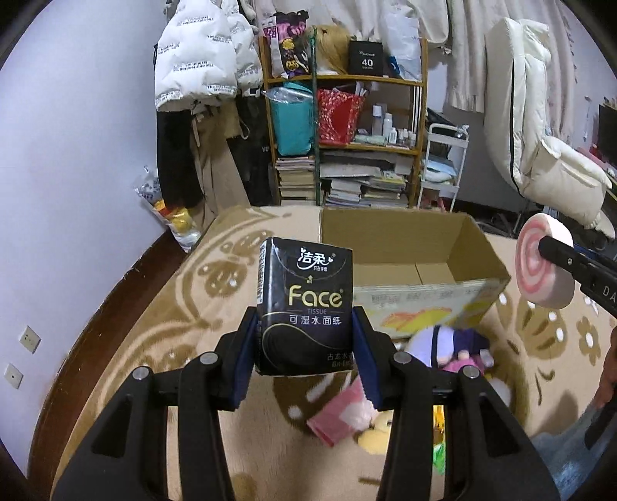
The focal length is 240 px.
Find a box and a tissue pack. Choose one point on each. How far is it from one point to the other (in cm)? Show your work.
Box: at (409, 247), depth ~ 36.3 cm
Tissue pack: at (305, 305), depth ~ 10.5 cm
Offset across the image ~ 17.2 cm
Depth offset = 36.3 - 10.5 = 25.8 cm
Distance = sqrt(offset across the image**2 + depth offset**2) = sqrt(17.2**2 + 25.8**2) = 31.0 cm
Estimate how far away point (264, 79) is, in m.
0.803
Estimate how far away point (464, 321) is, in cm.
27.1
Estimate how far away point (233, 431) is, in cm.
20.7
